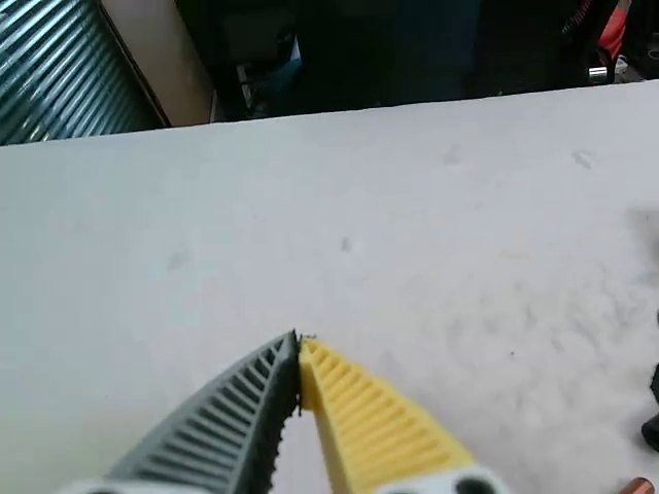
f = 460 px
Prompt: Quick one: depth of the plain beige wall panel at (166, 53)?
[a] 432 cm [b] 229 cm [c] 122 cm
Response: [c] 122 cm

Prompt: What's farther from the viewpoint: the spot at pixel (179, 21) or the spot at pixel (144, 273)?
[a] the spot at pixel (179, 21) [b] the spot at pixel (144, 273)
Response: [a] the spot at pixel (179, 21)

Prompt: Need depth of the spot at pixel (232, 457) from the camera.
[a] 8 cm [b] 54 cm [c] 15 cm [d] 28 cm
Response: [a] 8 cm

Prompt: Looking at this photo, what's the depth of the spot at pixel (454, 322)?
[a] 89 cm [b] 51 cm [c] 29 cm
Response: [c] 29 cm

